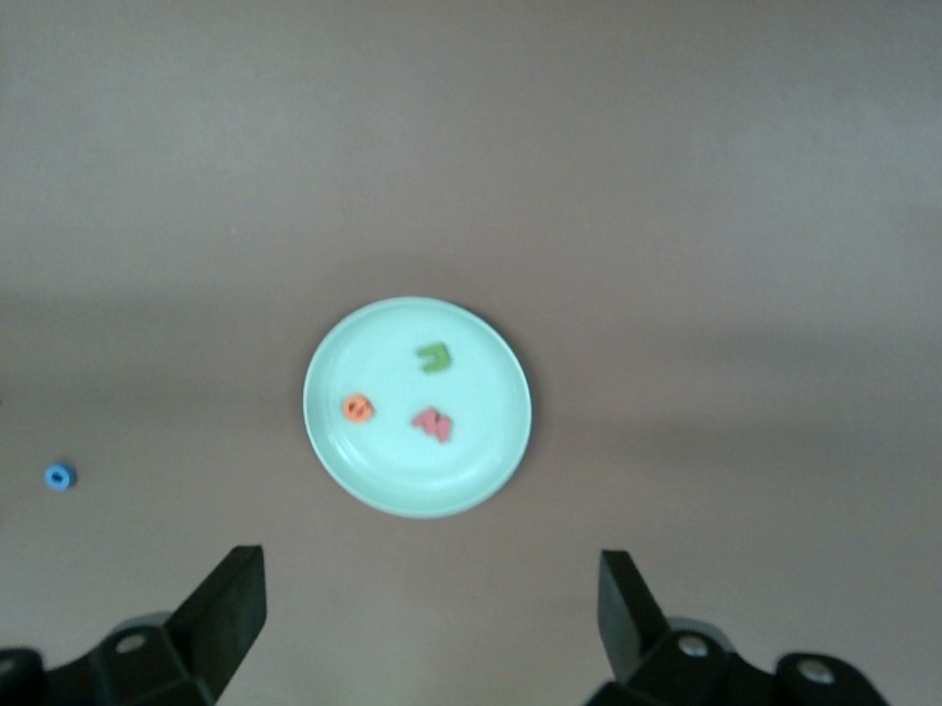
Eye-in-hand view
[INFO] the blue plate at (417, 393) distance from fingertips: 0.35 meters.
